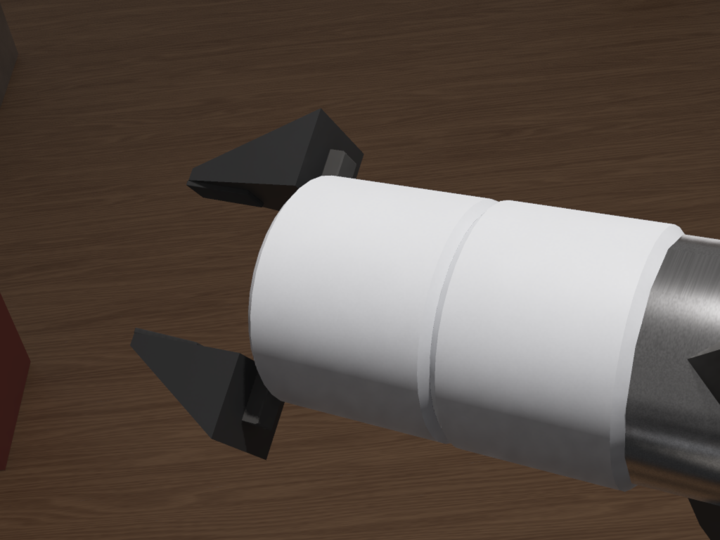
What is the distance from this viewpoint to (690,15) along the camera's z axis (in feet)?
7.92

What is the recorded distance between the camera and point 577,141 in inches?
84.08

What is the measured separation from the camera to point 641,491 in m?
1.55

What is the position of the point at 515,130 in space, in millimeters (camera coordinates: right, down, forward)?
(300, -269, 2181)

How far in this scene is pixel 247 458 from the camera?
1.66 m

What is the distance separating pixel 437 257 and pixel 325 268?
0.03m

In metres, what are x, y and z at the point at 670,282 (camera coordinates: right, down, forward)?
(0.078, 0.003, 0.285)

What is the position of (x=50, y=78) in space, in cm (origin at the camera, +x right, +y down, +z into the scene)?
(-68.2, -42.2, 249.5)

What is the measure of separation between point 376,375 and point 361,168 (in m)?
1.84

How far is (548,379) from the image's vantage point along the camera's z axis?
11.37 inches

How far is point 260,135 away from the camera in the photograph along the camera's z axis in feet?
7.40

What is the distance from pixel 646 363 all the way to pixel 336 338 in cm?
8.7

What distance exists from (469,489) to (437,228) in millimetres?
1312

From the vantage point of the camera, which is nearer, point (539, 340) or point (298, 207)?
point (539, 340)

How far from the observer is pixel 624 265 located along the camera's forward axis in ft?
0.95

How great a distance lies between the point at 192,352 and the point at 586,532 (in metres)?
1.25

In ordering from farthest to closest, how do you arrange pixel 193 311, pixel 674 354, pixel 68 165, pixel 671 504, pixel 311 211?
pixel 68 165 → pixel 193 311 → pixel 671 504 → pixel 311 211 → pixel 674 354

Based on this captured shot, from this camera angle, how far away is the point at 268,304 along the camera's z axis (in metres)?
0.33

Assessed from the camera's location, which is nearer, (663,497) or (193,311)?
(663,497)

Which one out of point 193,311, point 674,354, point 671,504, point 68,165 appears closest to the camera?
point 674,354

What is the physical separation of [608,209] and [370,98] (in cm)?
58.3

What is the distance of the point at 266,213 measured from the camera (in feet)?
6.80
